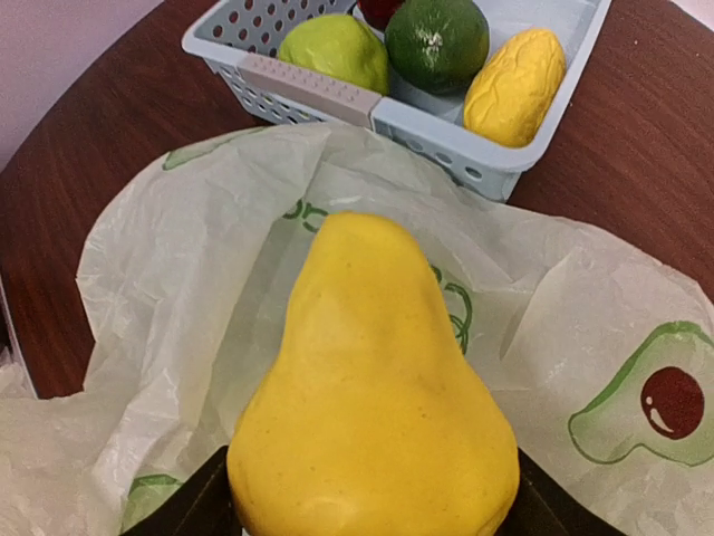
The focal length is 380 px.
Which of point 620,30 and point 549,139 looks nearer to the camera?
point 549,139

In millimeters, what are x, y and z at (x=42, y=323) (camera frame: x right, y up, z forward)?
(-267, -48, 235)

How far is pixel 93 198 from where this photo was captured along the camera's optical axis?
263 mm

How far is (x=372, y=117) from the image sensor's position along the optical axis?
0.138 m

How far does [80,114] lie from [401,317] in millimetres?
435

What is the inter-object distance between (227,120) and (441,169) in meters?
0.182

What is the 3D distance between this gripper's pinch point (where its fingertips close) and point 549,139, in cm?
12.5

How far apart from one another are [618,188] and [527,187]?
0.064 metres

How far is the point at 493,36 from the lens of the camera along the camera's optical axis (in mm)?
245

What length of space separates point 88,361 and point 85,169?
180mm

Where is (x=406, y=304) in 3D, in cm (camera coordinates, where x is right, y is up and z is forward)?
(0.8, -0.7, 6.8)

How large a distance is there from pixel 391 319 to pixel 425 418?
1.8 centimetres

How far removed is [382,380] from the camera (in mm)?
62

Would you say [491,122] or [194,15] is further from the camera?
[194,15]

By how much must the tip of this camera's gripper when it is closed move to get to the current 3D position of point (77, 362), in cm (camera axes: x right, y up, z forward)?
(-21.2, -1.6, 12.6)

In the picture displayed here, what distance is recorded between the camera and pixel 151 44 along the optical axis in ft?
1.067

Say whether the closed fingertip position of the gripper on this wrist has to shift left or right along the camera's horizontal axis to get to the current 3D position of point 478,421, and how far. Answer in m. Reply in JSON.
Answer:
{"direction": "right", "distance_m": 0.020}

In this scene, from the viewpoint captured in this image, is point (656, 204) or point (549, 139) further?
point (656, 204)

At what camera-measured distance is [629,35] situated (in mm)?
235

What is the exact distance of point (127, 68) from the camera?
0.318 metres

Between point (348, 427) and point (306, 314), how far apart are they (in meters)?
0.022

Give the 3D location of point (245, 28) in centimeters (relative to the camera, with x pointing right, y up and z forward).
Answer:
(-7.8, 15.8, 21.0)

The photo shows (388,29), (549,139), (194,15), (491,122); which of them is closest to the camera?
(549,139)

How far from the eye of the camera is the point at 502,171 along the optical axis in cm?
12.5

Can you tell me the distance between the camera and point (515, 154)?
12.3 cm

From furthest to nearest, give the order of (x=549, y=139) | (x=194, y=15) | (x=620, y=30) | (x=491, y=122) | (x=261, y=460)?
(x=194, y=15), (x=620, y=30), (x=491, y=122), (x=549, y=139), (x=261, y=460)

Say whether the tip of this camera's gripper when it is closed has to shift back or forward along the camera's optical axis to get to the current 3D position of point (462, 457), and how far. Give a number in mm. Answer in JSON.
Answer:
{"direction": "back", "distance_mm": 35}
